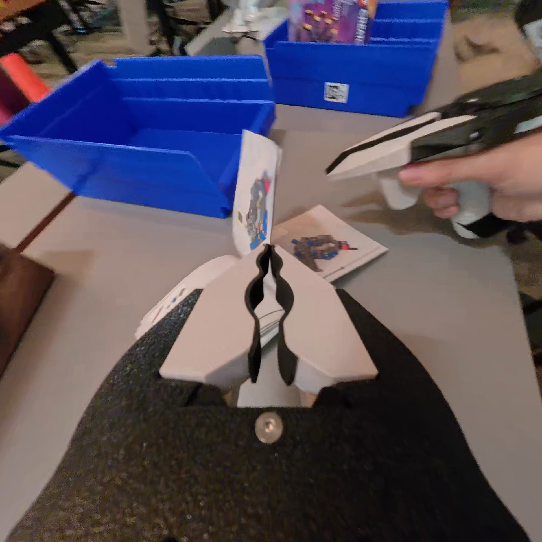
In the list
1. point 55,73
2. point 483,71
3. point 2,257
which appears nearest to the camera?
point 2,257

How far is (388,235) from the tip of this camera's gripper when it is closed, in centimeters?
17.8

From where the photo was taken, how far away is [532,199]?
167 mm

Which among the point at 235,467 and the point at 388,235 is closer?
the point at 235,467

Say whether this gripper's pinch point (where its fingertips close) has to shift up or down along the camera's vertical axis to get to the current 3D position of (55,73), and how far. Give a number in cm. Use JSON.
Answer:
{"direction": "up", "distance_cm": 230.5}

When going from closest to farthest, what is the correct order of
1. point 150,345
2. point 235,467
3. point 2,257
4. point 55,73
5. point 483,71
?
1. point 235,467
2. point 150,345
3. point 2,257
4. point 483,71
5. point 55,73

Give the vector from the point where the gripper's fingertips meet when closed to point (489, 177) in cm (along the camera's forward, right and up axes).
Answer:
(0.9, 15.5, 5.2)

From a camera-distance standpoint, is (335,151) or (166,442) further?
(335,151)

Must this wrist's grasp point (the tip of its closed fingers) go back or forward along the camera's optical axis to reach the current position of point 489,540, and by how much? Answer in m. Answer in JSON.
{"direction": "back", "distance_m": 0.116}

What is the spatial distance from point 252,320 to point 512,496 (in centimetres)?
22.3

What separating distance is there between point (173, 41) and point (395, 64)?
10.309ft

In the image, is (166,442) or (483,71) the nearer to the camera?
(166,442)

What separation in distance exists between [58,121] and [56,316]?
0.924 feet

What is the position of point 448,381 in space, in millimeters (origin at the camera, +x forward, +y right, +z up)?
(186, 146, -91)

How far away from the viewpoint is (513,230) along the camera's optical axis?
0.735 m

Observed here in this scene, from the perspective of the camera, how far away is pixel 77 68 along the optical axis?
60.94 inches

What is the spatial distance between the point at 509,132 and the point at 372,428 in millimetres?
201

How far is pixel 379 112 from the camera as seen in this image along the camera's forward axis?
42.9 centimetres

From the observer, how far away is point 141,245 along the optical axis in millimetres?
298

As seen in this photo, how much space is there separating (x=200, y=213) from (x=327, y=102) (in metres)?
0.361

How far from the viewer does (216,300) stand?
0.091m

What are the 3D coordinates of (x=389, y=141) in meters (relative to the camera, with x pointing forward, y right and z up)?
(0.178, 0.093, 0.101)

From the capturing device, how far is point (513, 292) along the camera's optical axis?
0.215m

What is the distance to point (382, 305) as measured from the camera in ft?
0.735

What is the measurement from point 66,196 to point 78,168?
4.54 inches

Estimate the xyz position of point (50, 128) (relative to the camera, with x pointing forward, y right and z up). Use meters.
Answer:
(0.320, -0.310, 0.200)

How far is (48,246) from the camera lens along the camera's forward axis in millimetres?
315
